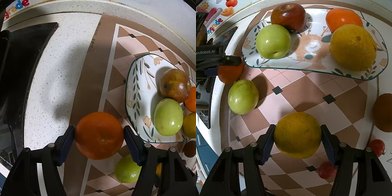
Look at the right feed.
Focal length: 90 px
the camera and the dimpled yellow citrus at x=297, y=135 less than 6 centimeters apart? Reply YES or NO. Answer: NO.
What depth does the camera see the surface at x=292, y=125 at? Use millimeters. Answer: 91 millimeters.
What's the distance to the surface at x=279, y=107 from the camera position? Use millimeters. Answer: 150 millimeters.
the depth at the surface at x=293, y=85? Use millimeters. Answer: 146 millimeters.
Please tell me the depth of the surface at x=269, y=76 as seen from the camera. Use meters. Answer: 0.161 meters.
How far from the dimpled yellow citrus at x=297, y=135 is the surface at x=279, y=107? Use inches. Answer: 2.9 inches.
